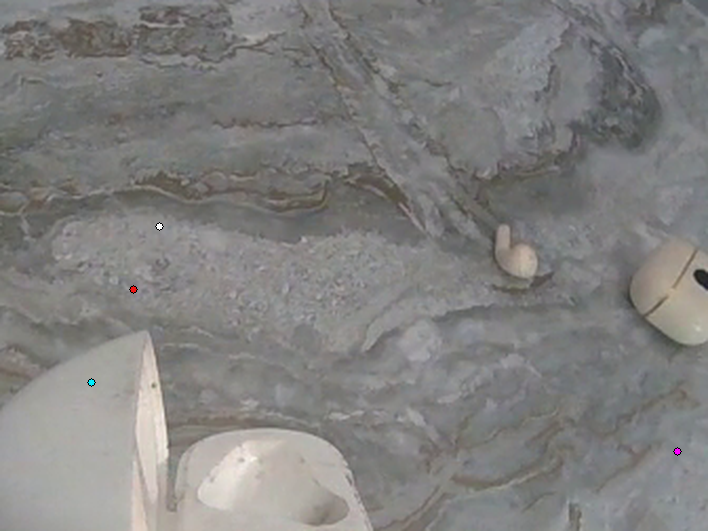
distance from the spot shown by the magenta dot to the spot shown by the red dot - 23.6 cm.
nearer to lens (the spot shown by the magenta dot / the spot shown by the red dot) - The spot shown by the red dot.
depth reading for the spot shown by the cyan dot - 7.2 cm.
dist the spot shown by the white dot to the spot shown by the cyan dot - 25.8 cm.
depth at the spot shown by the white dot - 32.3 cm.
